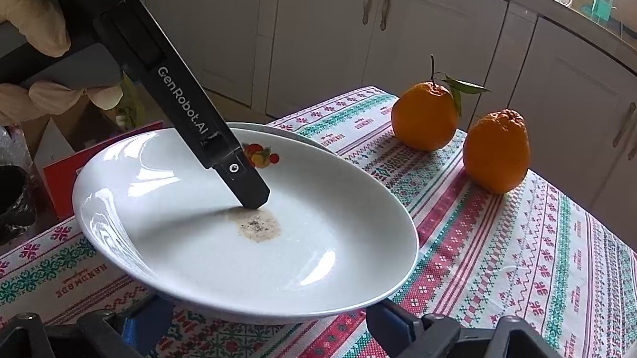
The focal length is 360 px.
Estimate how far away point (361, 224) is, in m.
0.173
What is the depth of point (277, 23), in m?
1.137
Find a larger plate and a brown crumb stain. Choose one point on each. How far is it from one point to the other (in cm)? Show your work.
Larger plate: at (330, 245), depth ≈ 16.6 cm
Brown crumb stain: at (259, 226), depth ≈ 17.5 cm
Gap across the image ≈ 3.5 cm
Depth gap = 17.5 − 16.6 = 0.9 cm
Distance = √(gap across the image² + depth gap²) = √(3.5² + 0.9²) = 3.6 cm
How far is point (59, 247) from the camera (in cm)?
22.1
